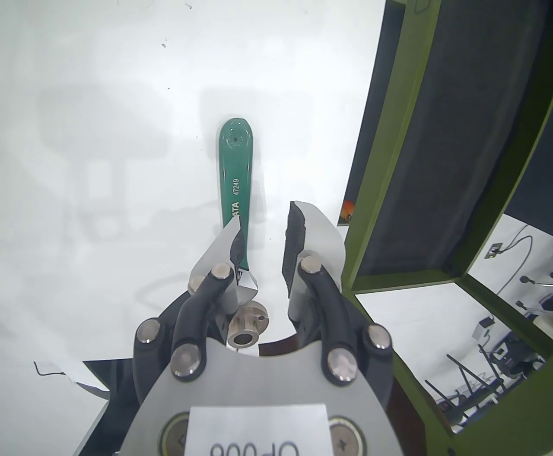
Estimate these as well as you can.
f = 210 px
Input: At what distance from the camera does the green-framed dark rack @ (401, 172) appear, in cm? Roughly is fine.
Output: 39cm
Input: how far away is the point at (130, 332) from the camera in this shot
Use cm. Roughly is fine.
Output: 20cm
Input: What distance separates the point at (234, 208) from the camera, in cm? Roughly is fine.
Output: 15cm
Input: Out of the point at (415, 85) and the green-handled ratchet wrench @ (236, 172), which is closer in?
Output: the green-handled ratchet wrench @ (236, 172)
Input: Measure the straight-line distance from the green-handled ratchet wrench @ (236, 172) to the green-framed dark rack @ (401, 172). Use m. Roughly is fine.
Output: 0.38m
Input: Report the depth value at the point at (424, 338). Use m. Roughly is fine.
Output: 1.69m
